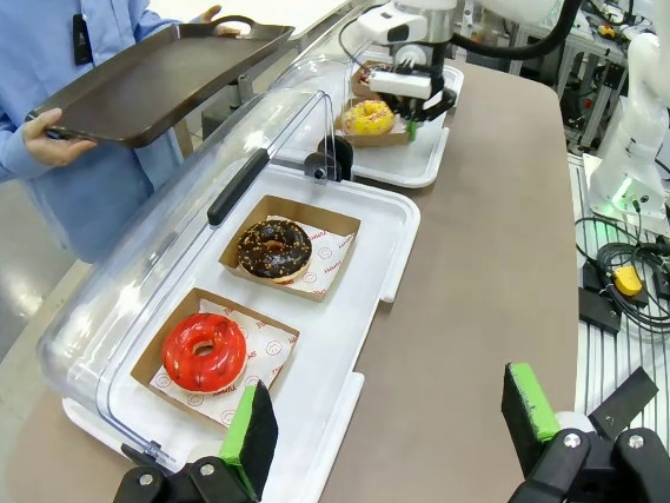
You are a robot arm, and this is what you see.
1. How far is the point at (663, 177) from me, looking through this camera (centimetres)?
177.9 cm
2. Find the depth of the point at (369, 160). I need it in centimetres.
68.0 cm
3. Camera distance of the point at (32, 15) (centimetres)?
45.1 cm
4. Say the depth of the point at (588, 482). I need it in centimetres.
8.1 cm
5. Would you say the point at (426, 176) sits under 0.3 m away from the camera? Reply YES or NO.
NO
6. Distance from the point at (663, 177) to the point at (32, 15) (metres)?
2.577 m
